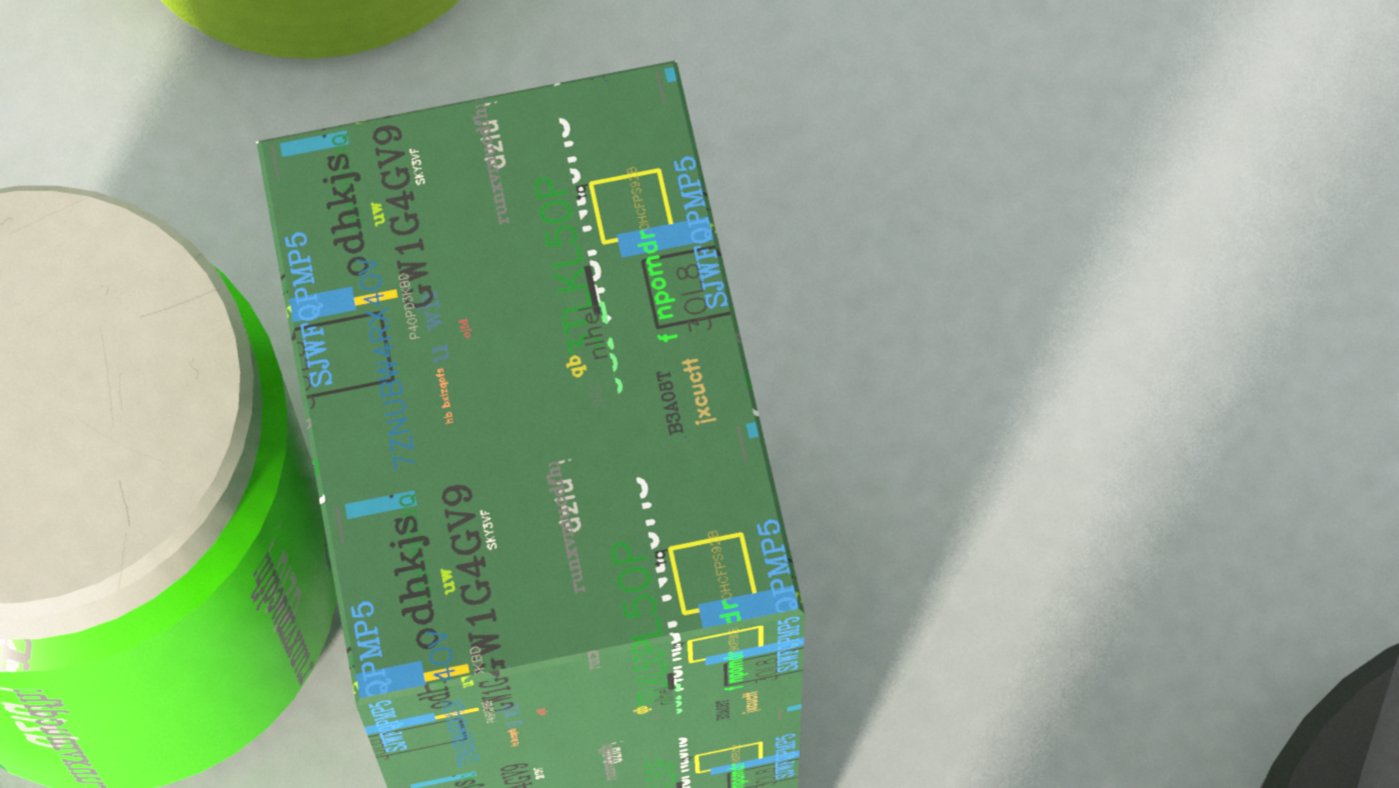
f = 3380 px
Could you estimate how far point <269, 80> is from the camera? Tell me briefly.
27.9 in.

Farther one, point <887, 511> or the box located at <539, 444>? Answer in a sentence.
I think point <887, 511>.

point <422, 632> vs point <345, 672>, which is further away
Answer in a sentence.
Point <345, 672> lies farther out.

Point <250, 627> closer than 40 in to the lens?
Yes.

So how far away from us is point <1212, 288> in this picture? Answer in a sentence.
Point <1212, 288> sits about 27.1 in away.

Give the depth of point <83, 590> relative to the camera. Answer in a sentence.
The camera is 22.0 in from point <83, 590>.

